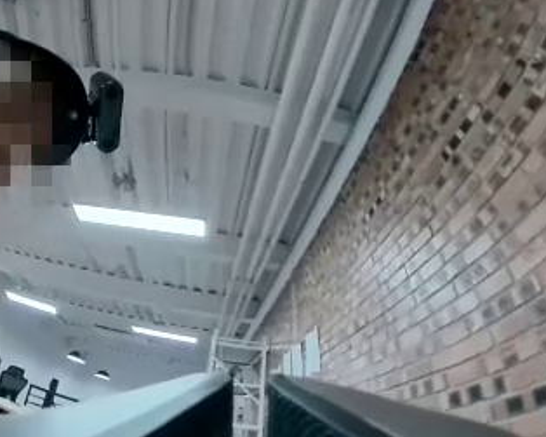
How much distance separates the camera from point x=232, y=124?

~206 cm

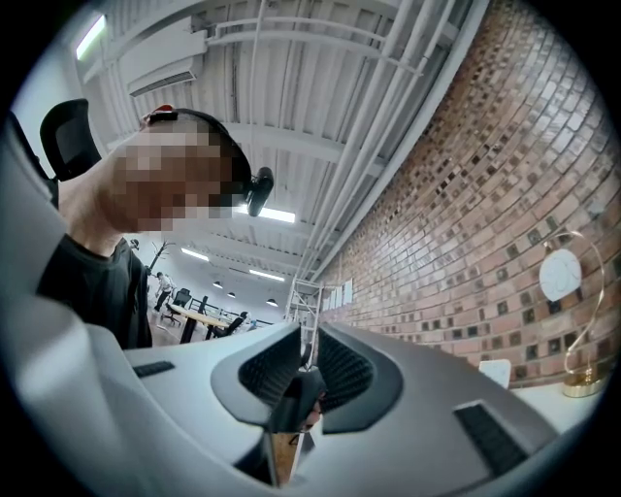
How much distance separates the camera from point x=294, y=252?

~424 cm

